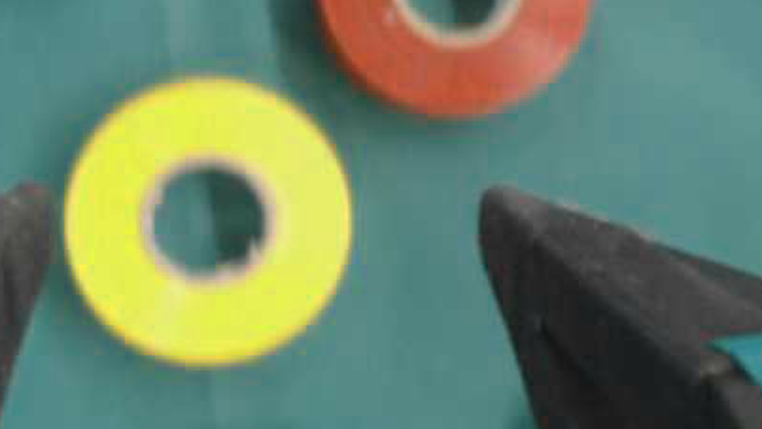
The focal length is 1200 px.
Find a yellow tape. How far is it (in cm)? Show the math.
Pixel: (227, 316)
Endpoints: (207, 78), (207, 365)
Apparent span = 365 − 78 = 287 px
Actual span ≈ 7.7 cm
Distance from the camera = focal length × actual span / apparent span = 1200 × 7.7 / 287 = 32.2 cm
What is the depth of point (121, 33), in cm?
34.1
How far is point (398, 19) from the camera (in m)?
0.327
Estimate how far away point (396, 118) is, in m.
0.344
